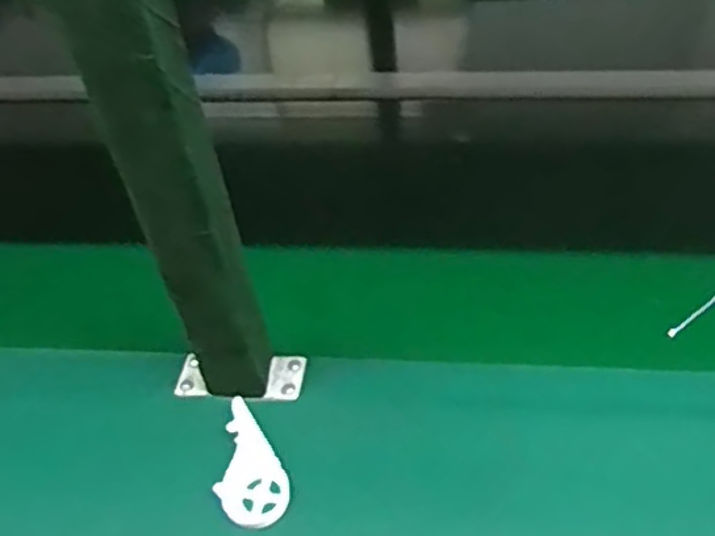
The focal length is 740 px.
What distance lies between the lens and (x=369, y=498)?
1.723 feet

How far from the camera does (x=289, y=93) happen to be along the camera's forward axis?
36.23 inches

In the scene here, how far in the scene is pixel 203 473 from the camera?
0.542 m

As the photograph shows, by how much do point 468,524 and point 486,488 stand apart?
2.8 cm

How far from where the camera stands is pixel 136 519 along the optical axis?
1.735ft

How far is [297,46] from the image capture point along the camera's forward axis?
1.486m

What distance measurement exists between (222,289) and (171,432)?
0.473 ft

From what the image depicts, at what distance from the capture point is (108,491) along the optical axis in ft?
1.791

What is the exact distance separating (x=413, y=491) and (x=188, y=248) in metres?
0.228

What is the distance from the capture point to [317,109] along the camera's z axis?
143.9 centimetres

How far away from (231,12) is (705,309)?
3.370 ft

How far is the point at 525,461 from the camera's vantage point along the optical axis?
521 mm

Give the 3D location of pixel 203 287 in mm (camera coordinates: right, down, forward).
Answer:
(-101, 11, 499)

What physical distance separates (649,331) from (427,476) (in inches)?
9.09

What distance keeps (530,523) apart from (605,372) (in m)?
0.137

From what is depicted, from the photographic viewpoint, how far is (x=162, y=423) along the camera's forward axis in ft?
1.921

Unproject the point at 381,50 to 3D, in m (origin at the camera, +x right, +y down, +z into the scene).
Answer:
(0.051, -0.435, 1.444)

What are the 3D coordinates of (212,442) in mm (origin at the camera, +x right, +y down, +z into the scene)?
(-105, 127, 560)
